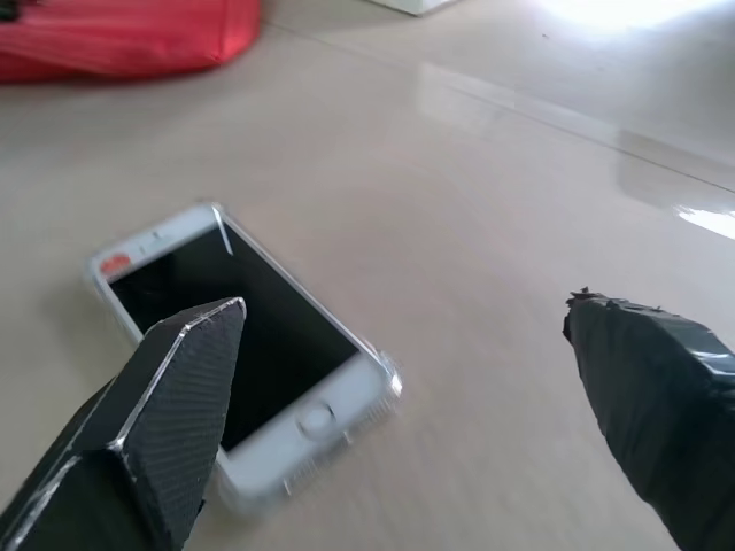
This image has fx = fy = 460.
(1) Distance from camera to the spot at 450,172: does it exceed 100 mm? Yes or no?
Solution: Yes
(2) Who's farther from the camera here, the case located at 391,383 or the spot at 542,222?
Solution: spot at 542,222
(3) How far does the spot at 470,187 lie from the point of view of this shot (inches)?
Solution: 8.1
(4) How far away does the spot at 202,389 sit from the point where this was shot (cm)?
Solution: 7.7
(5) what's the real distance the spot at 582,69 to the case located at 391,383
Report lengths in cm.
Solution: 24.1
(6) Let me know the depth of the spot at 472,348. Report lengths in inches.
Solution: 6.0
